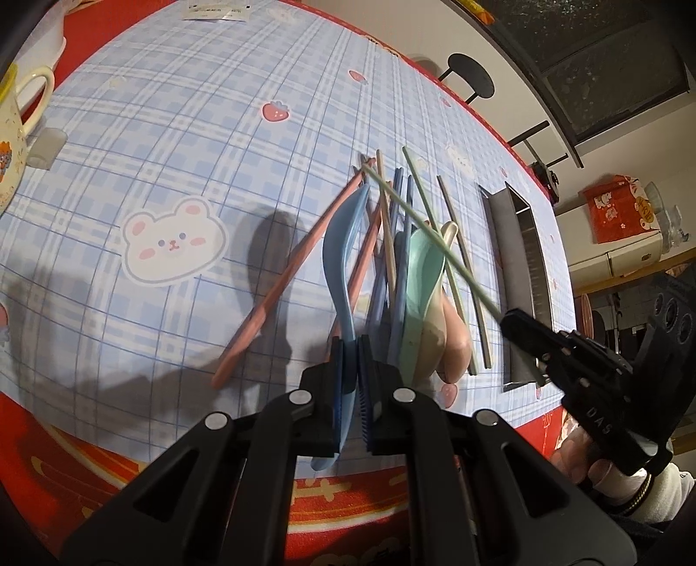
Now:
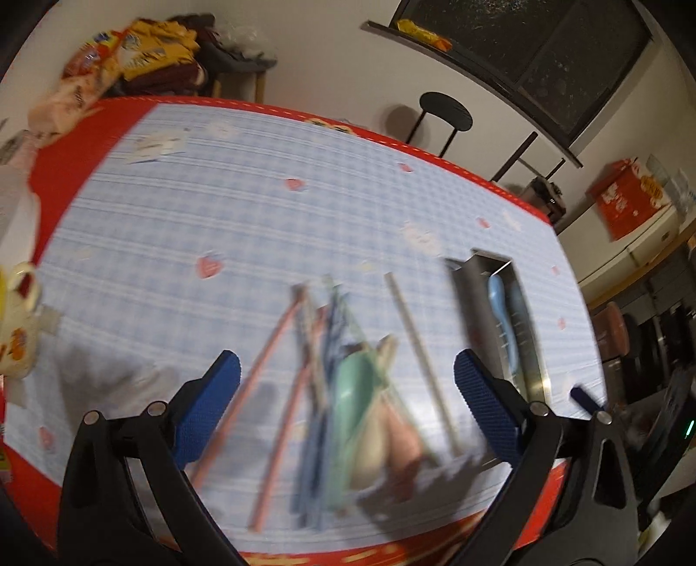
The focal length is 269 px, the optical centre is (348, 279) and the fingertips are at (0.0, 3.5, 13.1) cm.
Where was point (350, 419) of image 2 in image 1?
[418, 295]
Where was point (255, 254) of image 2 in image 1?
[323, 116]
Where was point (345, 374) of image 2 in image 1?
[413, 246]
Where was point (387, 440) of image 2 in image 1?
[445, 328]
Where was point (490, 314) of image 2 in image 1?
[517, 241]
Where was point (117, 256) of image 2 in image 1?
[158, 86]
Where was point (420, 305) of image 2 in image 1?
[462, 214]
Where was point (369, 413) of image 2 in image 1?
[434, 294]
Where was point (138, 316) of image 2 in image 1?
[177, 143]
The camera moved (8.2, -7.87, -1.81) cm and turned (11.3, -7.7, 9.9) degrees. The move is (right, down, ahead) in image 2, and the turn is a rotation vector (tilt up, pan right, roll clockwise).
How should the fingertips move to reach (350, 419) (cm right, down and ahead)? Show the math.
In image 1: (418, 295)
Lens distortion: significant, but it mostly cancels in the depth
Without the rotation = (418, 295) rotated by (-11.3, 7.7, -9.9) degrees = (467, 335)
Shift in x = 467 - 350 = 117 px
Pixels from centre = 467 - 348 = 119 px
Depth = (focal length * move right - pixels from centre * move ahead) / shift = (269 * 8.2 - 119 * (-1.81)) / 117 = (2205.8 - (-215.39)) / 117 = 2421.19 / 117 = 20.7 cm
Right of the camera ≈ 0.2 cm
Down from the camera ≈ 11.9 cm
From the fingertips = (right, down, depth) - fingertips = (0.2, 11.9, 20.7) - (0.0, 3.5, 13.1) = (0.2, 8.4, 7.6) cm
Would closing now pinch that exact spot? no
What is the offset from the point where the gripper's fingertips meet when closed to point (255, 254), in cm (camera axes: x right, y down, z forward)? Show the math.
In image 1: (323, 116)
Lens distortion: significant, but it mostly cancels in the depth
Without the rotation = (323, 116) rotated by (-11.3, 7.7, -9.9) degrees = (339, 185)
Shift in x = 339 - 255 = 84 px
Pixels from centre = 339 - 348 = -9 px
Depth = (focal length * move right - pixels from centre * move ahead) / shift = (269 * 8.2 - (-9) * (-1.81)) / 84 = (2205.8 - 16.29) / 84 = 2189.51 / 84 = 26.1 cm
Right of the camera ≈ -9.4 cm
Down from the camera ≈ -2.6 cm
From the fingertips = (right, down, depth) - fingertips = (-9.4, -2.6, 26.1) - (0.0, 3.5, 13.1) = (-9.4, -6.1, 13.0) cm
Would closing now pinch that exact spot? no
